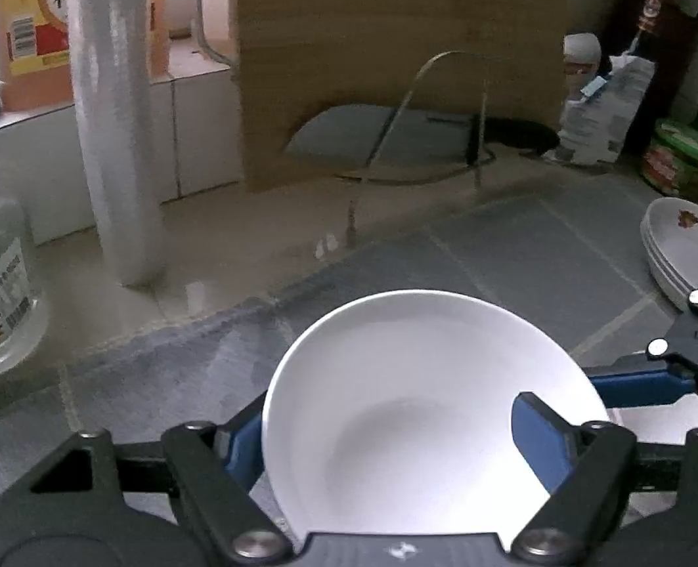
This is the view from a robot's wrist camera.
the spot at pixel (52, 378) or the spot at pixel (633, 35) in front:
The spot at pixel (52, 378).
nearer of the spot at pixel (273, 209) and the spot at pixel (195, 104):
The spot at pixel (195, 104).
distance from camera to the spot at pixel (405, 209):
42.1cm.
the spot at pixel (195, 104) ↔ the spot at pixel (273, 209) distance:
10.8cm.
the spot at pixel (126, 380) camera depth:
26.5cm.
